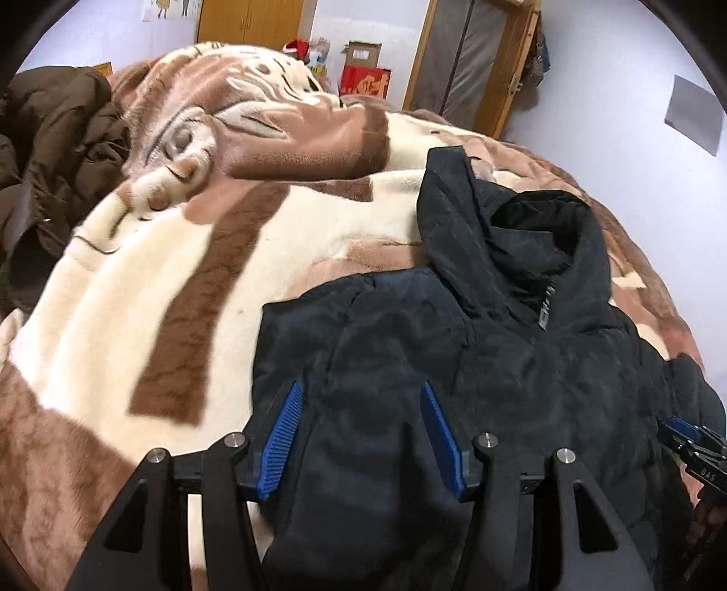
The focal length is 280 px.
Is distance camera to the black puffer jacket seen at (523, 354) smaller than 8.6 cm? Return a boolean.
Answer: False
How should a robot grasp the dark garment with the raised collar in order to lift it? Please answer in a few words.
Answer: Pinch a fabric fold, avoiding the zipper.
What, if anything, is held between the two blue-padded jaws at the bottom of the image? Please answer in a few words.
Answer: Nothing; the jaws are open.
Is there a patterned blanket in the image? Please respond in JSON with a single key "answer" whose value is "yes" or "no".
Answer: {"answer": "yes"}
